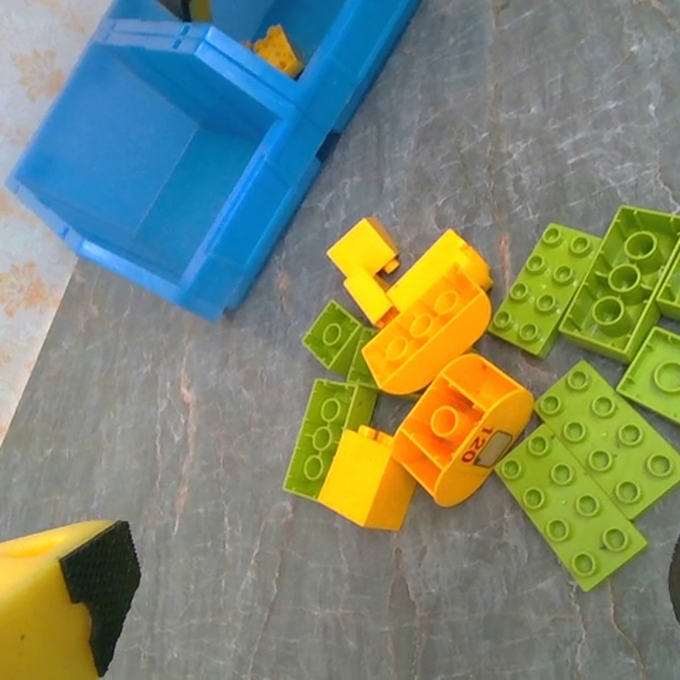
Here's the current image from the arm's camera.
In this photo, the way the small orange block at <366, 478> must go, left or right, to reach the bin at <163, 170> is left.
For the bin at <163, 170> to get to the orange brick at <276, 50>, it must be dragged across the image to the right.
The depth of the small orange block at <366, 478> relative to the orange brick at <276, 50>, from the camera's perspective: closer.
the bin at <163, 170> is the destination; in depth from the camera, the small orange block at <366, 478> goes farther
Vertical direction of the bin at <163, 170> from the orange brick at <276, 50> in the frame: down
